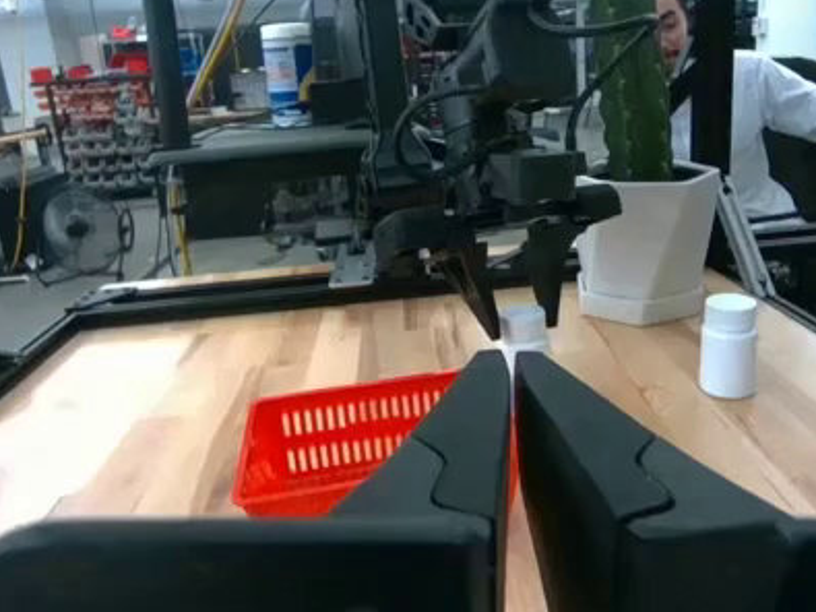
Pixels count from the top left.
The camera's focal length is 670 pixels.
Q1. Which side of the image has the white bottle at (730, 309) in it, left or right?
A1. right

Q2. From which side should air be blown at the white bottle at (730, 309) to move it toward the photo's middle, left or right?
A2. right

